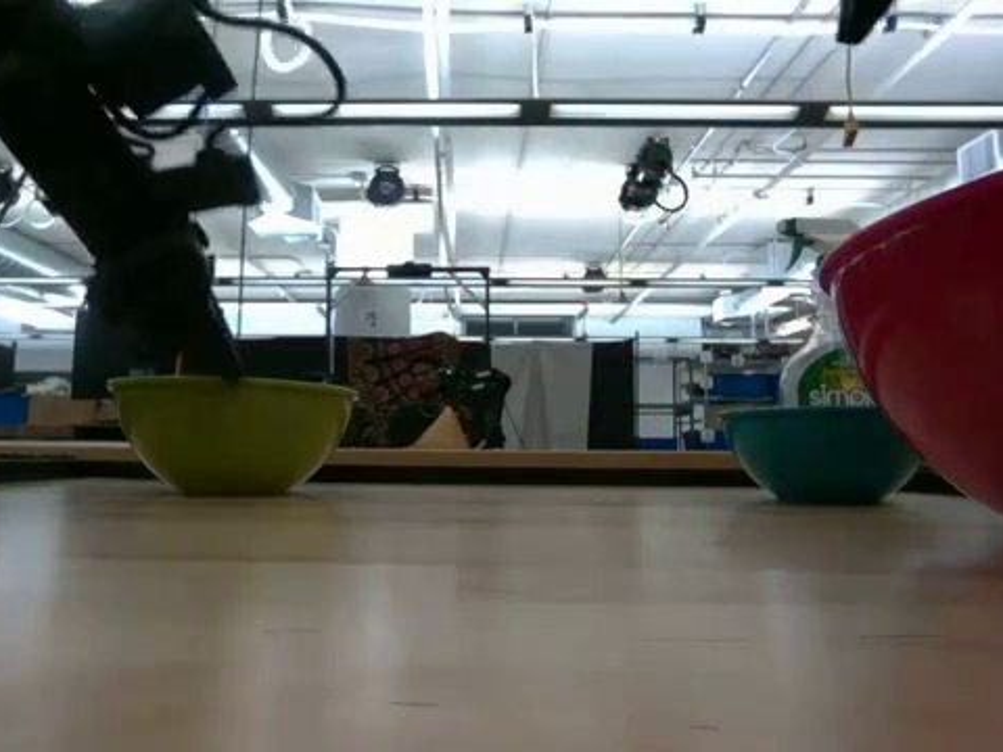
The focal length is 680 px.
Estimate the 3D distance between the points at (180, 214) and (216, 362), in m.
0.091
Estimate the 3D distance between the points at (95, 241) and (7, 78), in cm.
9.0
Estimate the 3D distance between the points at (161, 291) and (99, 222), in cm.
8.1
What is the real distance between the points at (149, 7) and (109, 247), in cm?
13.2
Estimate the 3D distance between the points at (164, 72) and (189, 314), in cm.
13.5
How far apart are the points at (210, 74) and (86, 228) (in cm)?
11.4
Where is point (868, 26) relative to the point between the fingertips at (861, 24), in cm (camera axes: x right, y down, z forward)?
0.9, -0.5, 1.1
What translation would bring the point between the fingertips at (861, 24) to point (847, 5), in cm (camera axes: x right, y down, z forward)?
0.1, -1.5, 1.2
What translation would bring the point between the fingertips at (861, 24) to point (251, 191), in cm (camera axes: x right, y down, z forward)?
-29.4, 3.5, 13.0
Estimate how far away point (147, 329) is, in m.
0.394
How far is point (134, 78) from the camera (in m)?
0.373
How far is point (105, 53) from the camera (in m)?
0.365
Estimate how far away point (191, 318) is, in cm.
40.9
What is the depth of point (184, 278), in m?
0.349
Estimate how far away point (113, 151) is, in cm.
38.8
